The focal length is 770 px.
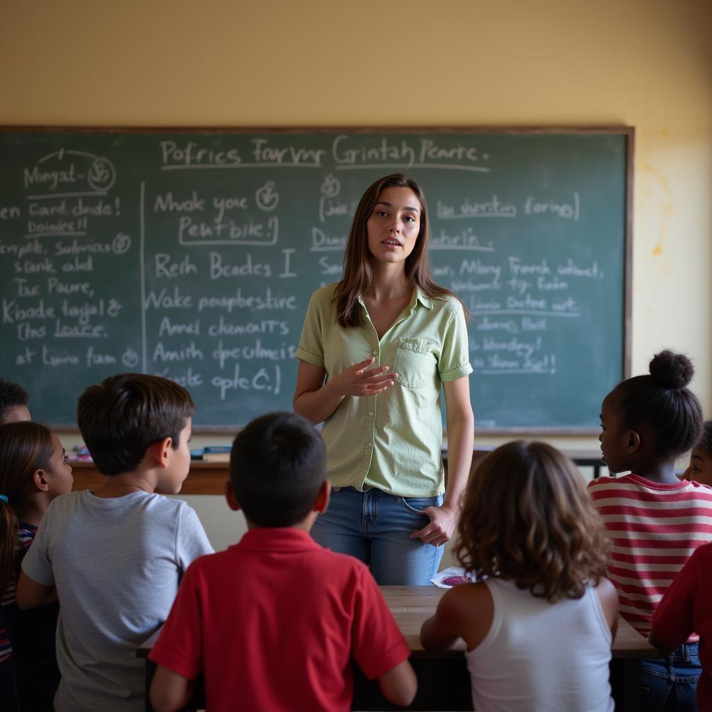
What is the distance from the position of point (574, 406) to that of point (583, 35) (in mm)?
1829

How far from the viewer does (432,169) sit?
3.80 metres

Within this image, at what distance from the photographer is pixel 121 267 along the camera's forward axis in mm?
3834

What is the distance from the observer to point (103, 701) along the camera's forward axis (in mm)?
1417

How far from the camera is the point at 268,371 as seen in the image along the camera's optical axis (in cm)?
385

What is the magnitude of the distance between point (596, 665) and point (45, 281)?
3340mm

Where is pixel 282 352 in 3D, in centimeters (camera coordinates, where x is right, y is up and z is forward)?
(-37, 2, 386)

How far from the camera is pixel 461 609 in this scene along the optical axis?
127 centimetres

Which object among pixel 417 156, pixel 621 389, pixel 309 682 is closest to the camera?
pixel 309 682

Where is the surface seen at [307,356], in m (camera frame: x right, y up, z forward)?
(-0.13, 0.00, 2.01)

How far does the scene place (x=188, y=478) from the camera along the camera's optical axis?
3572 mm

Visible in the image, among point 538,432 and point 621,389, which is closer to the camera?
point 621,389

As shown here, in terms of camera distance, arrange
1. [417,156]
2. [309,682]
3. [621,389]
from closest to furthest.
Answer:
[309,682], [621,389], [417,156]

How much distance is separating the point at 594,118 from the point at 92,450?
3.16 metres

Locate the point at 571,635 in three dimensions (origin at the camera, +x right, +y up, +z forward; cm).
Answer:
(35, -45, 125)

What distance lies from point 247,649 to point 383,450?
0.75 m

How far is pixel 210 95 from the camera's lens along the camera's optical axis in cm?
380

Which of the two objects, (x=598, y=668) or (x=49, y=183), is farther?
(x=49, y=183)

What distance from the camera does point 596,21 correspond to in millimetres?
3777

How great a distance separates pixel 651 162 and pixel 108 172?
8.83 feet

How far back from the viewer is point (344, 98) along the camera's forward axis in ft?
12.4

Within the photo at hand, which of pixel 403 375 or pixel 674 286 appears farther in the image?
pixel 674 286

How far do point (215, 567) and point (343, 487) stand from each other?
26.7 inches
